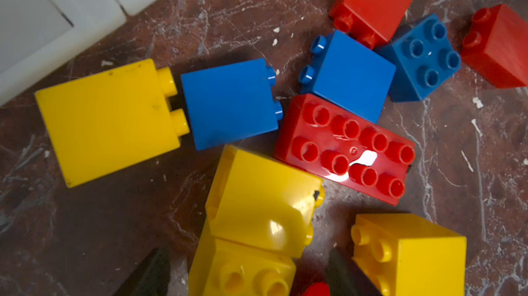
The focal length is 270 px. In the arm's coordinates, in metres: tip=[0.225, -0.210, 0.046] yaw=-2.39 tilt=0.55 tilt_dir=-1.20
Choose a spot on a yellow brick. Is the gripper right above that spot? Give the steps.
Yellow brick: at (264, 197)
Where the gripper would land: (245, 263)
Gap right in the image: about 0.009 m
Gap up in the image: about 0.019 m
Image right, in the arm's axes = (cos(yaw), sin(yaw)) = (cos(-2.39), sin(-2.39)) = (-0.731, -0.683)
Image up, in the arm's axes = (-sin(yaw), cos(yaw)) = (0.683, -0.731)
Move = gap right * image right + gap up * image up = 0.009 * (-0.731, -0.683) + 0.019 * (0.683, -0.731) = (0.006, -0.020) m
Target = tip + move = (0.225, -0.210) + (0.006, -0.020) = (0.231, -0.230) m
Distance to move = sqrt(0.006^2 + (-0.020)^2) = 0.021 m
Lined up (within 0.02 m)? 0.021 >= 0.02, so no
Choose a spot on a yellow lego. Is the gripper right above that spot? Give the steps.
Yellow lego: at (112, 123)
Where the gripper would land: (245, 263)
Gap right in the image: about -0.047 m
Gap up in the image: about 0.047 m
Image right, in the arm's axes = (cos(yaw), sin(yaw)) = (cos(-2.39), sin(-2.39)) = (-0.731, -0.683)
Image up, in the arm's axes = (-sin(yaw), cos(yaw)) = (0.683, -0.731)
Move = gap right * image right + gap up * image up = -0.047 * (-0.731, -0.683) + 0.047 * (0.683, -0.731) = (0.066, -0.002) m
Target = tip + move = (0.225, -0.210) + (0.066, -0.002) = (0.291, -0.212) m
Distance to move = sqrt(0.066^2 + (-0.002)^2) = 0.066 m
Lined up (within 0.02 m)? 0.066 >= 0.02, so no
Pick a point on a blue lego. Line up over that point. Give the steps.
Blue lego: at (232, 108)
Where the gripper would land: (245, 263)
Gap right in the image: about -0.001 m
Gap up in the image: about 0.053 m
Image right, in the arm's axes = (cos(yaw), sin(yaw)) = (cos(-2.39), sin(-2.39)) = (-0.731, -0.683)
Image up, in the arm's axes = (-sin(yaw), cos(yaw)) = (0.683, -0.731)
Move = gap right * image right + gap up * image up = -0.001 * (-0.731, -0.683) + 0.053 * (0.683, -0.731) = (0.037, -0.038) m
Target = tip + move = (0.225, -0.210) + (0.037, -0.038) = (0.262, -0.248) m
Distance to move = sqrt(0.037^2 + (-0.038)^2) = 0.053 m
Lined up to begin with (within 0.02 m)? 0.053 >= 0.02, so no
